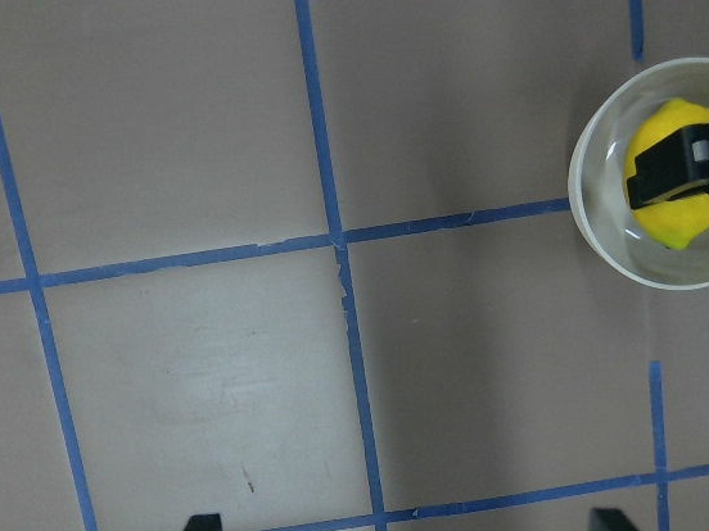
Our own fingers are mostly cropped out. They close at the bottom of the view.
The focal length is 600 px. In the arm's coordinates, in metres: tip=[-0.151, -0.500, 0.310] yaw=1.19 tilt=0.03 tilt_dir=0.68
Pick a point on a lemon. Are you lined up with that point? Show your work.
Lemon: pixel (673, 223)
Where the gripper would land: (363, 331)
Offset right in the picture: about 0.212 m
Offset up in the picture: about 0.079 m
Picture right, in the arm's axes = (cos(yaw), sin(yaw)) = (cos(1.19), sin(1.19)) = (0.372, 0.928)
Picture up, in the arm's axes = (-sin(yaw), cos(yaw)) = (-0.928, 0.372)
Move = offset right * picture right + offset up * picture up = 0.212 * (0.372, 0.928) + 0.079 * (-0.928, 0.372) = (0.006, 0.226) m
Target = tip + move = (-0.151, -0.500) + (0.006, 0.226) = (-0.145, -0.274) m
Distance to move = sqrt(0.006^2 + 0.226^2) = 0.226 m
Lined up (within 0.02 m)? 0.226 >= 0.02, so no
